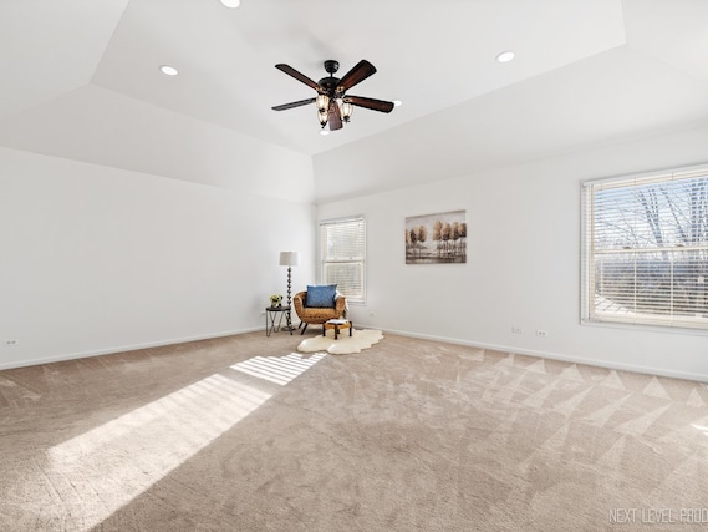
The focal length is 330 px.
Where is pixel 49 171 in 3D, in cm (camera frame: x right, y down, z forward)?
(-411, -127, 452)

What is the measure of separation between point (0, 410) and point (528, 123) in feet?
20.9

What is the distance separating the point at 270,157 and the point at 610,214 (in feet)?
17.4

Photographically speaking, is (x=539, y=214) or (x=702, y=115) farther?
(x=539, y=214)

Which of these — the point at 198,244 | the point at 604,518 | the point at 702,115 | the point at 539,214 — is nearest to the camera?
the point at 604,518

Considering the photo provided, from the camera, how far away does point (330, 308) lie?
21.0 ft

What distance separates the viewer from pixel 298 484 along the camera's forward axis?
198cm

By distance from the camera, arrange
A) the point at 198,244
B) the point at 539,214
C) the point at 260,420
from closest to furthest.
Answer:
the point at 260,420 → the point at 539,214 → the point at 198,244

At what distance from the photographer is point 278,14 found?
2725 mm

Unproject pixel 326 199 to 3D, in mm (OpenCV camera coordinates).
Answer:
(-621, -1496, 7553)

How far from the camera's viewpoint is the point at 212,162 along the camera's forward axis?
5.62 meters

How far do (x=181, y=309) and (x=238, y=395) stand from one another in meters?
3.02

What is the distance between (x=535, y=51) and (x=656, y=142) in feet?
6.91

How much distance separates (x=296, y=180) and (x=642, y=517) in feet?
21.5

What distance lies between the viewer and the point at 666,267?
154 inches

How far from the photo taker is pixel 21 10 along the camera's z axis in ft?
7.61

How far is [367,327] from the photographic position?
6.92 m

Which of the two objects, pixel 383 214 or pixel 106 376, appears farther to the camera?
pixel 383 214

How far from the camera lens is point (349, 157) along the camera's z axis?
20.0ft

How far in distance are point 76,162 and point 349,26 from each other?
14.2 feet

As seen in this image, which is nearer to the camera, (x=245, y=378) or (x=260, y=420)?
(x=260, y=420)

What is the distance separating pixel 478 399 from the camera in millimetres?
3229

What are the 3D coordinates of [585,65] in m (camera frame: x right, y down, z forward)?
(2.35, -2.04, 3.36)
